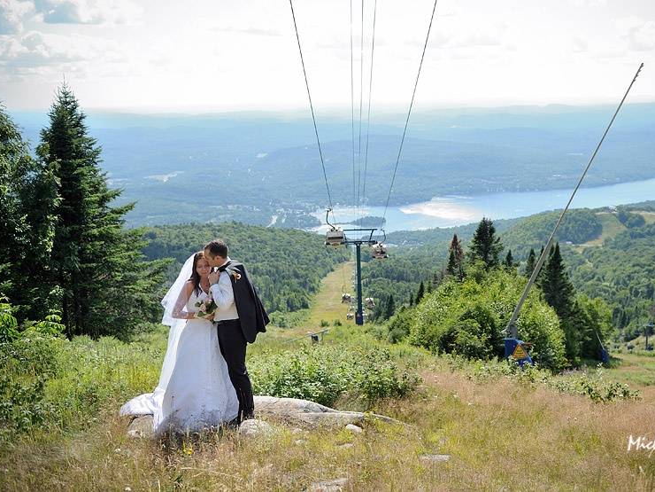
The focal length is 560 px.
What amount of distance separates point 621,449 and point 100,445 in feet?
19.9

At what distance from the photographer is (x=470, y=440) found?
7341mm

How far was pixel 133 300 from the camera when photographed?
2714 centimetres

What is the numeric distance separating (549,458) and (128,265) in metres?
24.5

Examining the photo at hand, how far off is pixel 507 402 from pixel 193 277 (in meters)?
5.77

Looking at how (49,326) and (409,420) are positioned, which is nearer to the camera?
(409,420)

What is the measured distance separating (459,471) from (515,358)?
33.6 ft

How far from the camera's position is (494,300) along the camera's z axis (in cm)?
3540

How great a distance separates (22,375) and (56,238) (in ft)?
54.2

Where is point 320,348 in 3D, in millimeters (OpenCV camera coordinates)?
(-167, 2630, 14291)

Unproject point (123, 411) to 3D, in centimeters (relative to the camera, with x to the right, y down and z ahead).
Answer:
(-253, 205, 694)

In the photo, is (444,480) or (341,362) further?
(341,362)

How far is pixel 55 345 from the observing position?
32.0 feet

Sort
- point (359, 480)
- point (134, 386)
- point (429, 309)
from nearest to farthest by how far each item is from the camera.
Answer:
1. point (359, 480)
2. point (134, 386)
3. point (429, 309)

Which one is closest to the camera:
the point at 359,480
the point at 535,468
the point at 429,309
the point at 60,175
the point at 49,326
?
the point at 359,480

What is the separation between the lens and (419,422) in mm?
8291

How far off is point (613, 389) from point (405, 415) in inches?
214

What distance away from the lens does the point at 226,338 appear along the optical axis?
6.73m

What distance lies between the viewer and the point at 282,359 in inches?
449

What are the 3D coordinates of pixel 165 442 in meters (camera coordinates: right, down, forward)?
(-1.76, 2.14, 6.10)

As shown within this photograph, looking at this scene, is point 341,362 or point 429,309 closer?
point 341,362

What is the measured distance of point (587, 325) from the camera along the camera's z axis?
7429 centimetres

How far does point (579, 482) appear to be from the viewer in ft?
18.9
